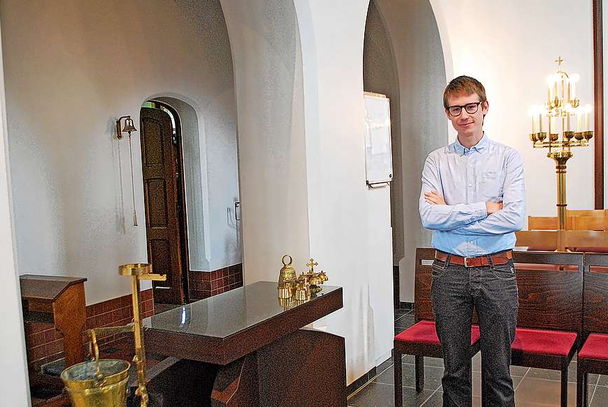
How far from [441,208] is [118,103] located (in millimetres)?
3908

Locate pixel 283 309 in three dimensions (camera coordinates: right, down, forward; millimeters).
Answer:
(-70, 367, 2184)

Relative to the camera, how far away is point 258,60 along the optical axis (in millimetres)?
3814

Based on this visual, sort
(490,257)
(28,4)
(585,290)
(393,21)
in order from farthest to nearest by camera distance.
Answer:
(393,21)
(28,4)
(585,290)
(490,257)

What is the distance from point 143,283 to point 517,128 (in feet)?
15.0

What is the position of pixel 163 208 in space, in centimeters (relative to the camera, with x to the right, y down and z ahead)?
(-165, 6, 744)

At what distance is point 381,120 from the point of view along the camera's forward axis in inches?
180

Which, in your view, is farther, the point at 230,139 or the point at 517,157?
the point at 230,139

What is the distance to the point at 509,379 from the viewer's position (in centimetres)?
291

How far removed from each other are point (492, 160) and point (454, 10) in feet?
11.6

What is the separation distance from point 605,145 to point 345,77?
485 cm

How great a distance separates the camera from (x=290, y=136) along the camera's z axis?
12.3 feet

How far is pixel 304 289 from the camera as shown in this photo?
2.42 meters

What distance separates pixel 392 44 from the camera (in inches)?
243

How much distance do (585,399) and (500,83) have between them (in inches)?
172

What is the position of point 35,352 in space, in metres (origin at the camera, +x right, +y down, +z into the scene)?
(-2.09, 1.16, 4.95)

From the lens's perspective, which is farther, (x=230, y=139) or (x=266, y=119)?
(x=230, y=139)

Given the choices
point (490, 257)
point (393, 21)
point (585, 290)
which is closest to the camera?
point (490, 257)

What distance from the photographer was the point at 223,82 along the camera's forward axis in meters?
7.40

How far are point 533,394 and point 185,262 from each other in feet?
15.0

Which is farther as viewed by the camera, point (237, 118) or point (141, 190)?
point (141, 190)

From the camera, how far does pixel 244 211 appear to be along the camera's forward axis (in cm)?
396

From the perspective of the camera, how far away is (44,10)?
5.20m
